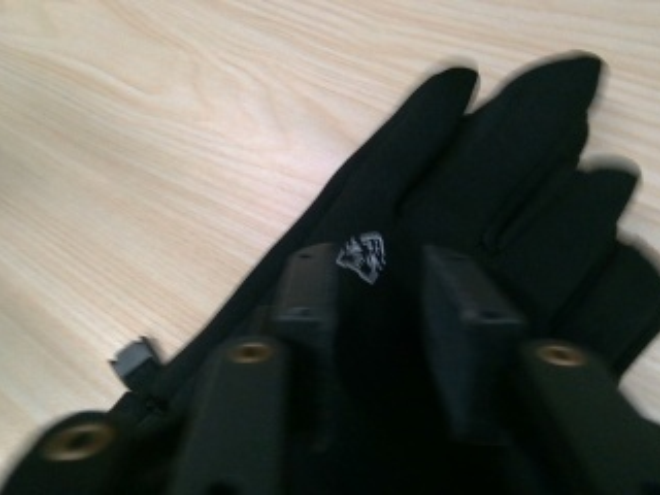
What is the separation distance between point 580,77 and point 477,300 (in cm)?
9.8

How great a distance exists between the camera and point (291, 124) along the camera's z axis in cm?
18.2

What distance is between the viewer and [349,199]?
0.127m

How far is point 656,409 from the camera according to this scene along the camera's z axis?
125mm

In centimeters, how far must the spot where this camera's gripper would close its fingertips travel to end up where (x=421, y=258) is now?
1.4

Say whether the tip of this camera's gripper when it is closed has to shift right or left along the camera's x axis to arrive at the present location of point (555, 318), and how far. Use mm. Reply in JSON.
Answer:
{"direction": "right", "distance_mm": 45}

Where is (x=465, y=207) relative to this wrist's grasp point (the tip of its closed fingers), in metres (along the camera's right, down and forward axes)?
(0.027, -0.017, 0.008)

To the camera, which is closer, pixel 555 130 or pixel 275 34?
pixel 555 130

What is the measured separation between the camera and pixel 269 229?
6.47 inches

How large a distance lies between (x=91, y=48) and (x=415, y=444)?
0.226 metres

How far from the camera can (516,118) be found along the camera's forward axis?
131mm

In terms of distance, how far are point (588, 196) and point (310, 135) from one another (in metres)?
0.102

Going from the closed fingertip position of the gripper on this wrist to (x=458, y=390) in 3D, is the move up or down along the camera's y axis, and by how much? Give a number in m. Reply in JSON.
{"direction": "down", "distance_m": 0.018}

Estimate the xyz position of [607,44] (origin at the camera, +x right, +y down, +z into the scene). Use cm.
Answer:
(11.1, -8.1, 17.7)

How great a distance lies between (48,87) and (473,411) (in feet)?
0.753

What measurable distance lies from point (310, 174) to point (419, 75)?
6.3 cm

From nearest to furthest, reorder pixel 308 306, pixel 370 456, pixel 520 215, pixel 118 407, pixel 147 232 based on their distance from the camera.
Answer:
pixel 308 306
pixel 370 456
pixel 520 215
pixel 118 407
pixel 147 232

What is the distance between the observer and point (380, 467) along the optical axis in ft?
0.323

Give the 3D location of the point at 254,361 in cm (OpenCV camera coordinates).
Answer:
(-1.1, 1.7, 6.5)

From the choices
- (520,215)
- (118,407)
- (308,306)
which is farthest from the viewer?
(118,407)

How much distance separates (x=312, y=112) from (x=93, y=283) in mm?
106

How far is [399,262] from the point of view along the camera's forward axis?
0.376ft

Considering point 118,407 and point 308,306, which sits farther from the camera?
point 118,407

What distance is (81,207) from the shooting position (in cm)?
17.9

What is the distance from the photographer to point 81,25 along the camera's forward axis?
0.732ft

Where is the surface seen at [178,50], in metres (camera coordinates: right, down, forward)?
(-0.070, -0.091, 0.207)

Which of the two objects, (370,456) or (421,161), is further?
(421,161)
